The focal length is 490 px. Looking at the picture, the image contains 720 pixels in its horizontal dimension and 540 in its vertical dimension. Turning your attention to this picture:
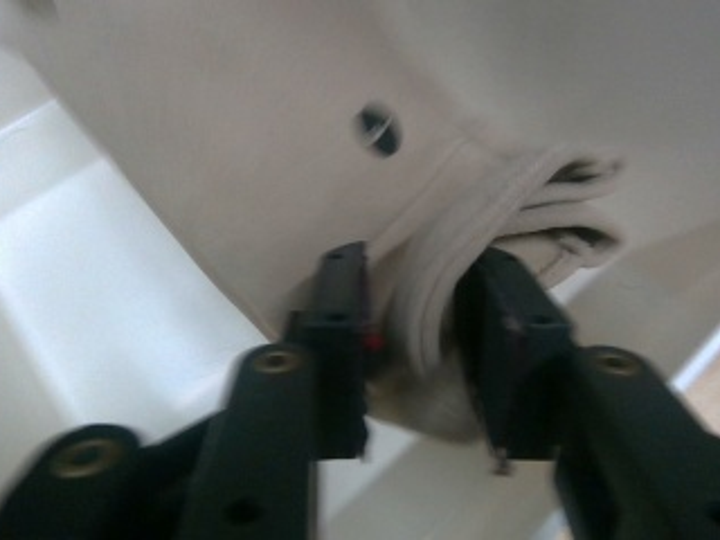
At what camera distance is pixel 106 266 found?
211mm

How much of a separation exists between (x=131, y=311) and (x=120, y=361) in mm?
21

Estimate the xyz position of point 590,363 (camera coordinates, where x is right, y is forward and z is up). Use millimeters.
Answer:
(33, 69, -13)

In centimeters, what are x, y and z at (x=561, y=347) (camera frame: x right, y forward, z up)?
(3.1, 7.3, -1.2)

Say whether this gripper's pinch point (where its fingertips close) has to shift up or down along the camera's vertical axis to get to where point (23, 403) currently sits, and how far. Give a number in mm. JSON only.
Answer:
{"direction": "down", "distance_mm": 40}

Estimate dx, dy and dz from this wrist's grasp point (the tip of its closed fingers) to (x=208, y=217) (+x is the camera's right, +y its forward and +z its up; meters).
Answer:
(-0.051, 0.013, 0.021)

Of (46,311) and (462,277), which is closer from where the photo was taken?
(462,277)

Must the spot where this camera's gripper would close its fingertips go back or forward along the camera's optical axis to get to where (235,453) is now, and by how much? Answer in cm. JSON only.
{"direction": "back", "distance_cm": 5.8}

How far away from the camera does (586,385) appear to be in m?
0.07

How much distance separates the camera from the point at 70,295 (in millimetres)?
206

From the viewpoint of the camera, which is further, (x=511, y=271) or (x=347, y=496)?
(x=347, y=496)

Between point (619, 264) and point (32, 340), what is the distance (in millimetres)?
237

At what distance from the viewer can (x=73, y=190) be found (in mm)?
230

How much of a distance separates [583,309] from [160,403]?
165 mm

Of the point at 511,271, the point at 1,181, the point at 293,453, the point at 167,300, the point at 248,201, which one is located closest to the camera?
the point at 293,453

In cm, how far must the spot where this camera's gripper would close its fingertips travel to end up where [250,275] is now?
3.9

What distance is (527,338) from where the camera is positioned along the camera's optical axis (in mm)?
73

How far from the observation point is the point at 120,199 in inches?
8.89

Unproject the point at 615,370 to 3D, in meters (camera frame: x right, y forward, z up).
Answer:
(0.036, 0.068, -0.014)

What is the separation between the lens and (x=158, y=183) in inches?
5.18

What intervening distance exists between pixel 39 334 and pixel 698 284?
263 mm

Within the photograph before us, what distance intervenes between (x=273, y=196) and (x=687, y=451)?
0.11 metres

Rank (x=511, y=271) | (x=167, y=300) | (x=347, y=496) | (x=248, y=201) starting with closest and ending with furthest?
(x=511, y=271), (x=248, y=201), (x=347, y=496), (x=167, y=300)

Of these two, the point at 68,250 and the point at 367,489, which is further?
the point at 68,250

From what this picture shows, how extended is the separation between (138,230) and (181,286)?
0.04 meters

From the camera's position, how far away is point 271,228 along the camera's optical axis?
12.7cm

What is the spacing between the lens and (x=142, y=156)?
13.5cm
